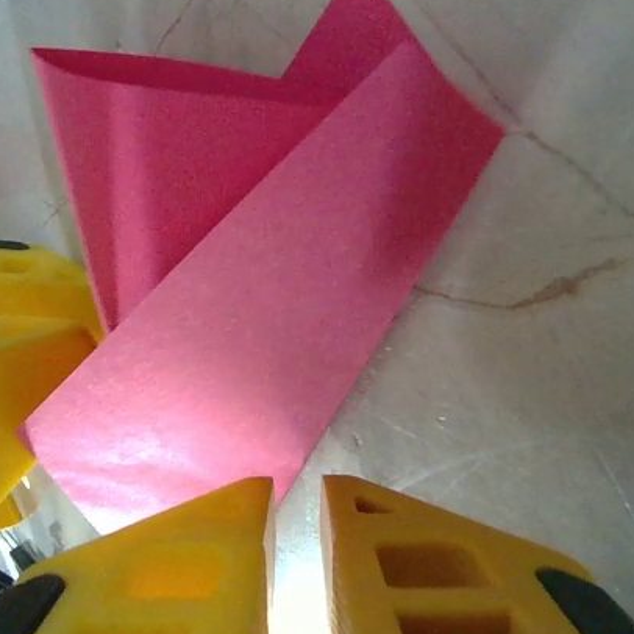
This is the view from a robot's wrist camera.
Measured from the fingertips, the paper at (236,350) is 2.7 centimetres away.
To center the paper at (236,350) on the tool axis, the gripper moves 0.9 centimetres to the left and 2.4 centimetres up.
